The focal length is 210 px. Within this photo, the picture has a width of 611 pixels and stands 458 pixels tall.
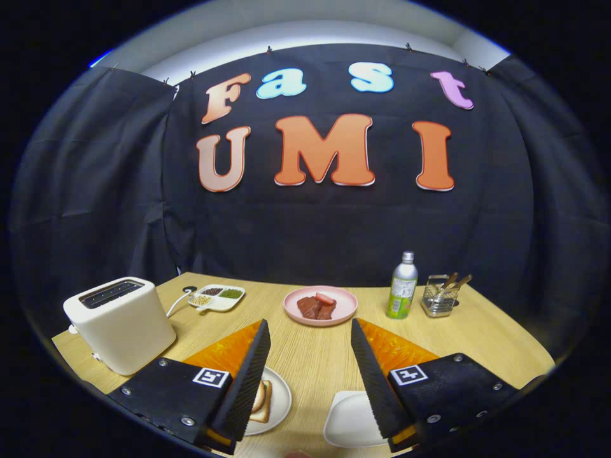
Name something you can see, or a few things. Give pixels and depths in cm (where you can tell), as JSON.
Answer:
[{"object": "counter", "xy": [318, 363], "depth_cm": 31.8}, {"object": "compartment dish", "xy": [216, 297], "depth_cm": 56.5}, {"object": "white rounded tray", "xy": [351, 416]}, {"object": "green-labelled bottle", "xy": [403, 286], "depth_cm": 42.4}, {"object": "round white plate", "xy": [277, 403]}, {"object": "toaster", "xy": [120, 322]}]

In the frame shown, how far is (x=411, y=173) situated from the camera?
0.658m

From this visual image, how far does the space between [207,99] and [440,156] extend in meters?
1.204

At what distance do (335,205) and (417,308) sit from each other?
48.6 cm

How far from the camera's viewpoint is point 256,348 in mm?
98

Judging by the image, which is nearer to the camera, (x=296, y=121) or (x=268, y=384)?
(x=268, y=384)

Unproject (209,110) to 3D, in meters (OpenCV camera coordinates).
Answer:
(-0.521, -0.739, 0.861)

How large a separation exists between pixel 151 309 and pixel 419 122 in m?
1.023

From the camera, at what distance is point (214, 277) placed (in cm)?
74.0

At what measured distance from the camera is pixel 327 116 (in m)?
0.702

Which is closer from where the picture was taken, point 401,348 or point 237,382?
point 237,382

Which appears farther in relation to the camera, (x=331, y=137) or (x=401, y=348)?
(x=331, y=137)

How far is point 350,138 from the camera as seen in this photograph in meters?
0.690

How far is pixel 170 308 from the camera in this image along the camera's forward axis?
1.508ft

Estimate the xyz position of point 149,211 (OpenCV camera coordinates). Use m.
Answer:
(-0.873, -0.123, 0.926)

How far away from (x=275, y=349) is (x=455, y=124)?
1.043m

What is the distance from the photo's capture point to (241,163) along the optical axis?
2.739ft

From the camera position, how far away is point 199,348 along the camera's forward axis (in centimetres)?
33.8
